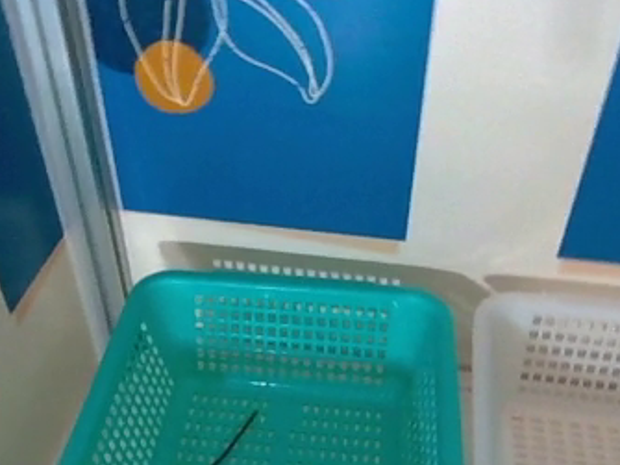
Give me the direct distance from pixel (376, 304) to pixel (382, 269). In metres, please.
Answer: Just about 0.050 metres.
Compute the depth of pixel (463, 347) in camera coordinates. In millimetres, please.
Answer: Close to 663 millimetres.
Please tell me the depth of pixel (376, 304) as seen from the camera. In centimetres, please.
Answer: The camera is 60.0 centimetres from pixel (376, 304).
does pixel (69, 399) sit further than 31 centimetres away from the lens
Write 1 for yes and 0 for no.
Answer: 1
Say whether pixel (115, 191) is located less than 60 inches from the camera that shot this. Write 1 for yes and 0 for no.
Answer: 1
